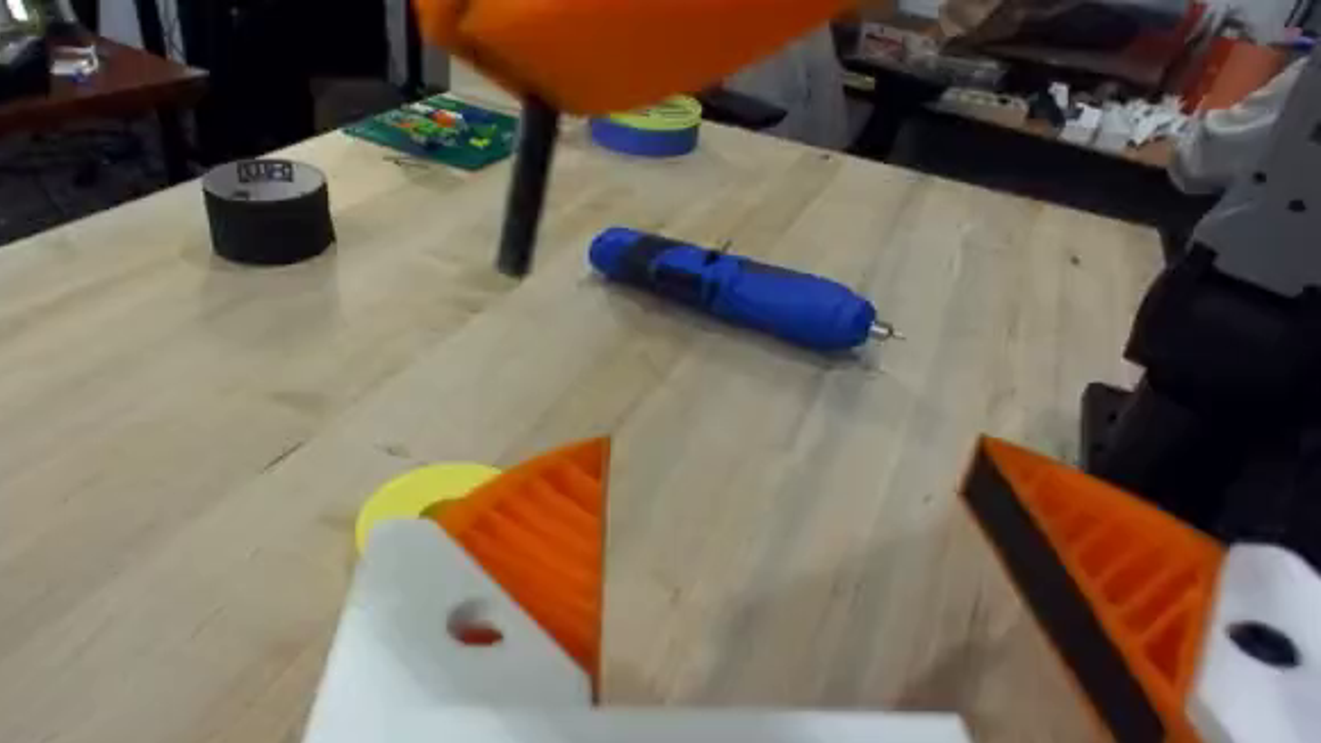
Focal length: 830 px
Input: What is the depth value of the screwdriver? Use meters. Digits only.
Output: 0.559
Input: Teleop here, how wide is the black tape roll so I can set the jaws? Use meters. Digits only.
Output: 0.082
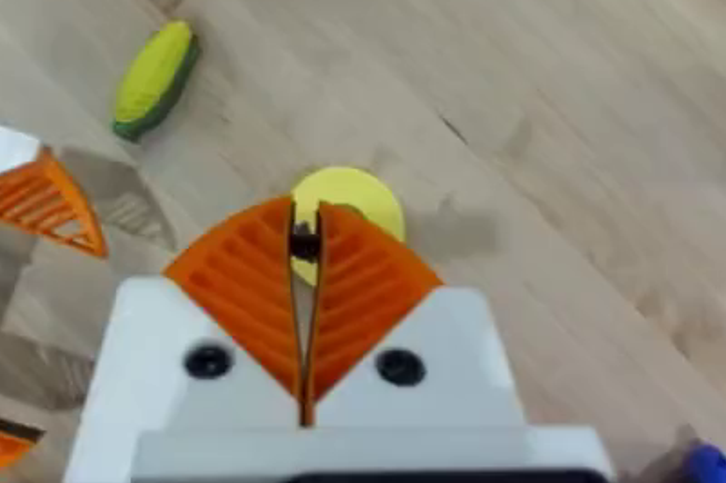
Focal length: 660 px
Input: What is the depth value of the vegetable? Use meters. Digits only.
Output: 0.453
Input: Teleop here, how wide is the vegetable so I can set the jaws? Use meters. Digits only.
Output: 0.038
